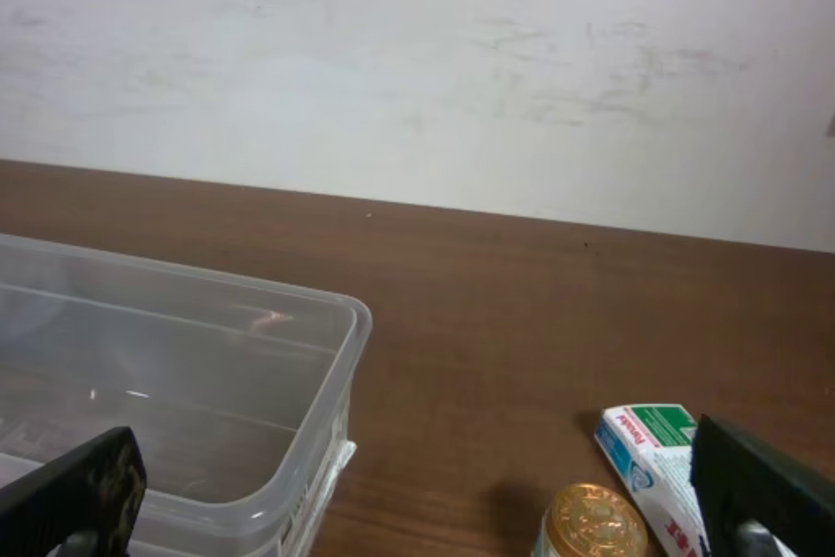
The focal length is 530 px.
**Question:** Which direction in the camera image, left or right, would you advise sending the gripper so it ends up farther from the gold-capped jar?
Options: right | left
**Answer:** left

**Question:** Would tapping the gold-capped jar from the left move it closer to the middle of the image?
Options: yes | no
**Answer:** no

**Question:** Suppose someone pokes the container near (101,339) so it slides left in the picture; does it go toward the centre or away from the centre of the frame?
Options: toward the centre | away from the centre
**Answer:** away from the centre

